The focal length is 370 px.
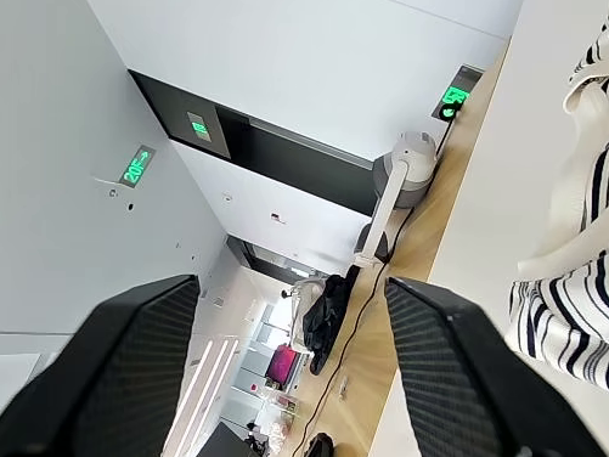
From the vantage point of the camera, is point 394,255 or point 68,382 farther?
point 394,255

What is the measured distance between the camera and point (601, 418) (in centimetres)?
15.3

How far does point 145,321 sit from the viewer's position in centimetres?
7.1

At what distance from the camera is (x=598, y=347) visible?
14.1 centimetres

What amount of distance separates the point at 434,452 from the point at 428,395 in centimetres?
1.1

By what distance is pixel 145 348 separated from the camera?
0.071 meters

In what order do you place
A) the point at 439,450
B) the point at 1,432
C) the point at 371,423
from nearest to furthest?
the point at 1,432 < the point at 439,450 < the point at 371,423

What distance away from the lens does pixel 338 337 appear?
108.7 cm

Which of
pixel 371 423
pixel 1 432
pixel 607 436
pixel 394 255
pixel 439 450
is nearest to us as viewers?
pixel 1 432

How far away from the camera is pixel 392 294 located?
0.331 feet

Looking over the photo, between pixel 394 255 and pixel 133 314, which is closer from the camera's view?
pixel 133 314

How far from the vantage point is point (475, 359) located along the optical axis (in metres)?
0.062

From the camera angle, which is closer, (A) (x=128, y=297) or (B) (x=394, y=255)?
(A) (x=128, y=297)

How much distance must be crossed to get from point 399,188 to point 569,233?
1.565ft

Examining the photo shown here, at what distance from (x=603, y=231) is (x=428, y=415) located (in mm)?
157

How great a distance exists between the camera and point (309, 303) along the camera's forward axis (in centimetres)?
166.9

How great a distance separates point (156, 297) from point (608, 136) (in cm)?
24.7

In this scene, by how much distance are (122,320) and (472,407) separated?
0.064 m

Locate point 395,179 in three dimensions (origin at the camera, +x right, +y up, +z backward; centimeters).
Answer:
(16.2, 8.6, -66.8)

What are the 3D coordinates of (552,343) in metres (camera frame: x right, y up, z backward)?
(0.108, -0.050, -0.158)

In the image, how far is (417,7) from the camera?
1.369 m

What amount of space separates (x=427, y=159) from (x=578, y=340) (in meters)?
0.550

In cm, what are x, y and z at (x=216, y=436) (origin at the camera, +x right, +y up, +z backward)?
(-21.7, -51.6, -85.9)
